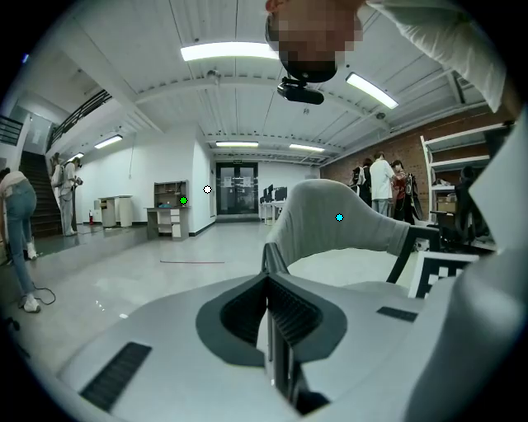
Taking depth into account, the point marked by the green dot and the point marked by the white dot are 1.37 m apart.
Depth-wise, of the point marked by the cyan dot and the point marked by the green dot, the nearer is the point marked by the cyan dot.
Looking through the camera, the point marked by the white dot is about 4.01 m away.
